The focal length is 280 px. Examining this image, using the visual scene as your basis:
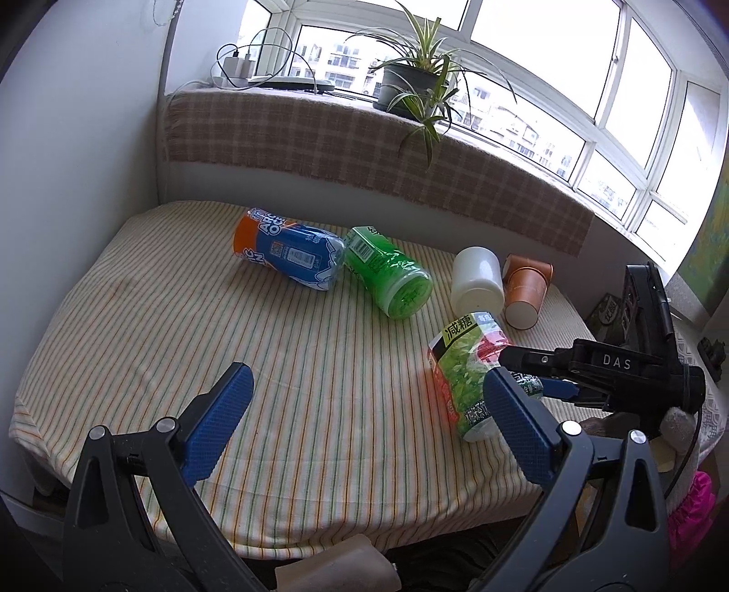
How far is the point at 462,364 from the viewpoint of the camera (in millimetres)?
215

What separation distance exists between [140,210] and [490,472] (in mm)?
639

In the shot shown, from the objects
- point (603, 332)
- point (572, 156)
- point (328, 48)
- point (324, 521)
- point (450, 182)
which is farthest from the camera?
point (572, 156)

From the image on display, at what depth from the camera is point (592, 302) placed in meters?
0.684

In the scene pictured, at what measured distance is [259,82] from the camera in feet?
1.703

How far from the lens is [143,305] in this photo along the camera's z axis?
0.743 ft

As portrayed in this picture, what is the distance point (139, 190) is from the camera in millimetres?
362

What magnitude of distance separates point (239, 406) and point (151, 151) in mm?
534

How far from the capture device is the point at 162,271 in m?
0.271

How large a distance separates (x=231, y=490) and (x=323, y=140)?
462 mm

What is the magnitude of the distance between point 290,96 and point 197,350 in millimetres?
391

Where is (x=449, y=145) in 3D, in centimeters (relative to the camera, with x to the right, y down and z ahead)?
(14.2, -24.0, 41.4)

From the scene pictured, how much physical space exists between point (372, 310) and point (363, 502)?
20.9 centimetres

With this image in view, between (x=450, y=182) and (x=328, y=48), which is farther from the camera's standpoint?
(x=328, y=48)

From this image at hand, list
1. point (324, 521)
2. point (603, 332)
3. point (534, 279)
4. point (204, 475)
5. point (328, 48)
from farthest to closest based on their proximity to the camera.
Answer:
1. point (328, 48)
2. point (603, 332)
3. point (534, 279)
4. point (324, 521)
5. point (204, 475)

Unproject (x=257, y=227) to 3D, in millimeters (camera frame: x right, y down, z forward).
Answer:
(-118, -67, 291)

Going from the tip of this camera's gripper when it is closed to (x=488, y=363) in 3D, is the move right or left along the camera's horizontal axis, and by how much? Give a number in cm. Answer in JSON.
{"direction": "right", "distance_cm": 9.8}

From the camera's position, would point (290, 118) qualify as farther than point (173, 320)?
Yes

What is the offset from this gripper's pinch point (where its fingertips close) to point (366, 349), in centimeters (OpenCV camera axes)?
(0.2, 2.7, 14.6)

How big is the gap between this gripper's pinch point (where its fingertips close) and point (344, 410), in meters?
0.113

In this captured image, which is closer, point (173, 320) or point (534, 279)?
point (173, 320)

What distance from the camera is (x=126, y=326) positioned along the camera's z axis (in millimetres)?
201

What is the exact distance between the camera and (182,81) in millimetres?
342

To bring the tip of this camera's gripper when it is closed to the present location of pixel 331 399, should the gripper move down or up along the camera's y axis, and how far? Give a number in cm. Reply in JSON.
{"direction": "down", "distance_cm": 5.9}

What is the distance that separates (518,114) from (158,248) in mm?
1478

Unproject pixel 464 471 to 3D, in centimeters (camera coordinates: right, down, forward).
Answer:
(8.6, 15.9, 19.5)

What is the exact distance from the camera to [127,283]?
0.774ft
